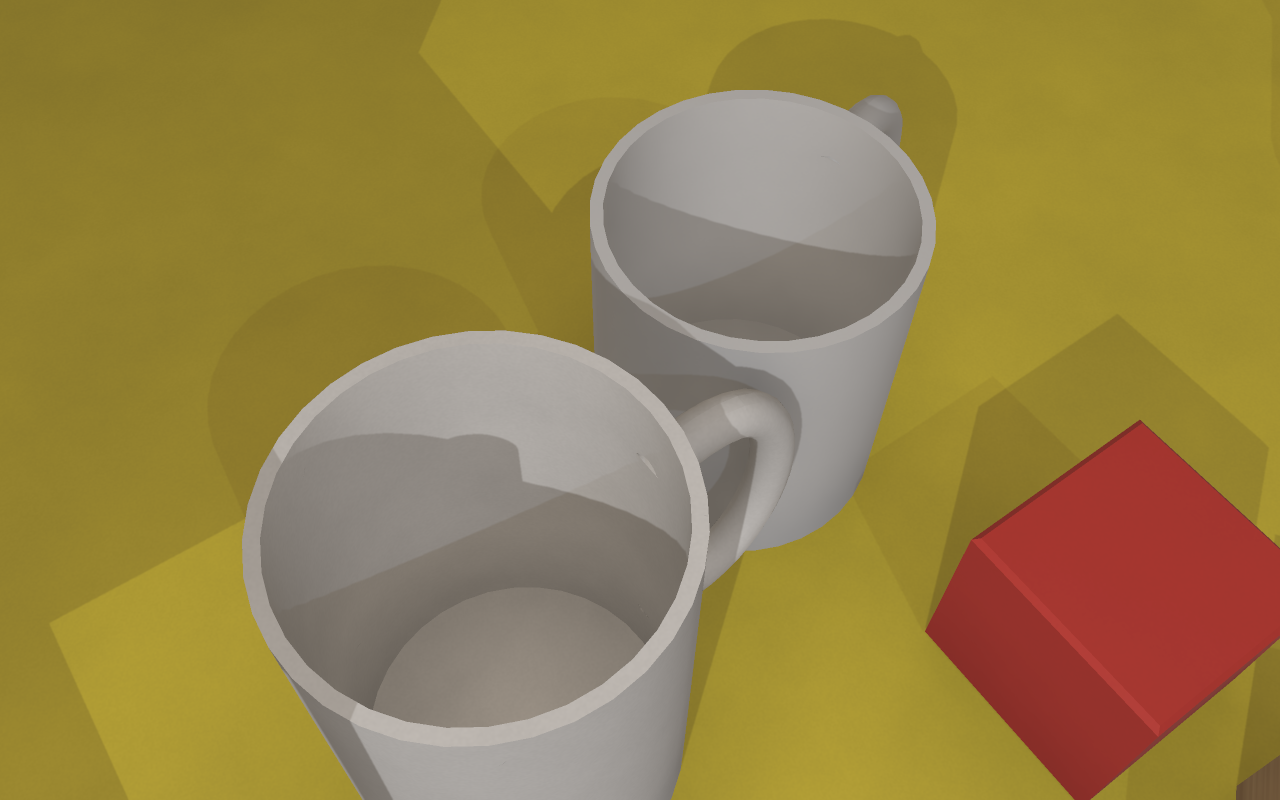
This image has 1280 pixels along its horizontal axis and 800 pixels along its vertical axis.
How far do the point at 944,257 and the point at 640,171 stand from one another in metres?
0.130

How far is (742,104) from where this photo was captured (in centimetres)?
30.3

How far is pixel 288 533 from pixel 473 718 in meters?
0.096

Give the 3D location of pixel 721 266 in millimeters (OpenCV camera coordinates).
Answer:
(23, -37, 354)

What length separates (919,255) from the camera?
0.276 meters

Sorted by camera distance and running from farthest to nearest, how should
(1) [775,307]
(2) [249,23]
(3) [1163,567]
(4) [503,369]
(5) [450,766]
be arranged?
(2) [249,23], (1) [775,307], (3) [1163,567], (4) [503,369], (5) [450,766]

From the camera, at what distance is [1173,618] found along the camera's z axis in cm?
27.0

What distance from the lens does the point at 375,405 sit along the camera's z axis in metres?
0.241

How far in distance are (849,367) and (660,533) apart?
0.181ft

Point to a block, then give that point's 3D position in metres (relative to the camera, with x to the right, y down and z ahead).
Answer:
(1110, 608), at (0.100, 0.044, 0.271)

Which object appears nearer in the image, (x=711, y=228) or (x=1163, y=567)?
(x=1163, y=567)

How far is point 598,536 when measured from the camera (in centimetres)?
29.2

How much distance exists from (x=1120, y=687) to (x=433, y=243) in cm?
23.6

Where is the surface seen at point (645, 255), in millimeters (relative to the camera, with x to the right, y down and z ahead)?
(1, -38, 334)

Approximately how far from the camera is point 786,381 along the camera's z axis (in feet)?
0.887

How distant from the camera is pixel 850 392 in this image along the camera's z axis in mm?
284

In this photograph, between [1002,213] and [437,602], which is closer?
[437,602]

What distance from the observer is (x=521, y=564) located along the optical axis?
0.316 meters
